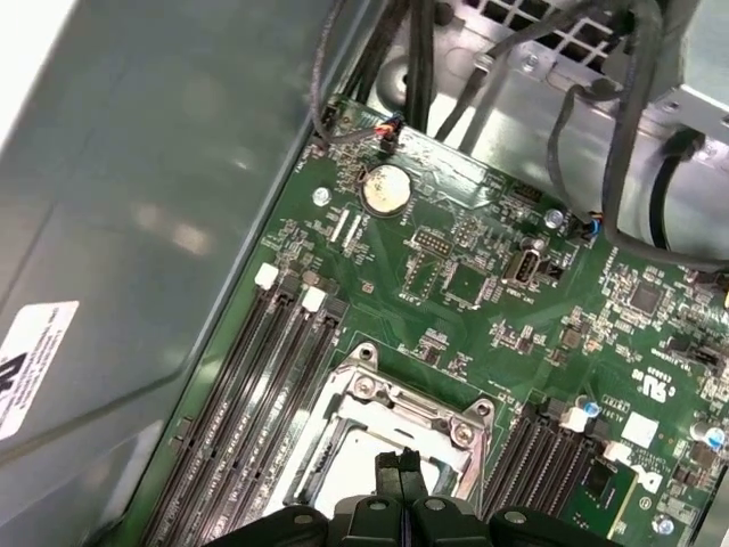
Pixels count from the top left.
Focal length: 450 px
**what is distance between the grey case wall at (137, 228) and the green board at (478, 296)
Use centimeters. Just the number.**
13.9

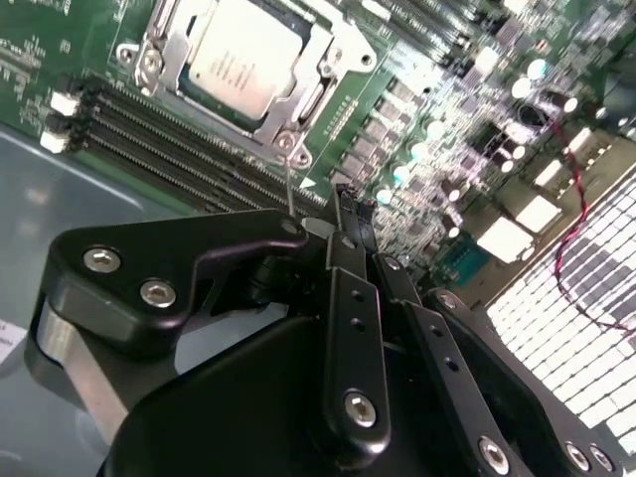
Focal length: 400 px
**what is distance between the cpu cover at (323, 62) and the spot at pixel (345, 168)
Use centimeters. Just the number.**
5.1

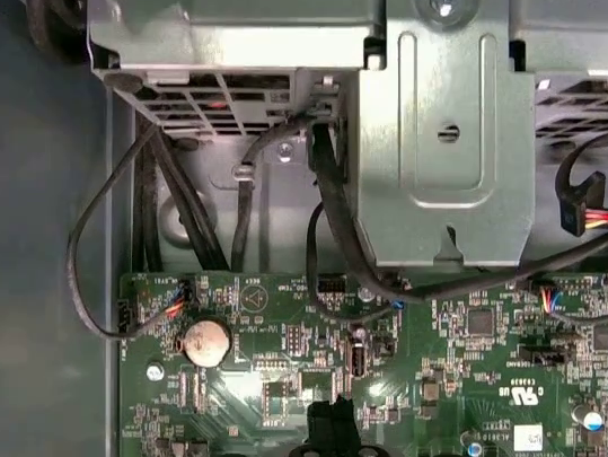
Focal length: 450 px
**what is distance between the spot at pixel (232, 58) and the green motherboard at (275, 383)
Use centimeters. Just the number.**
13.9

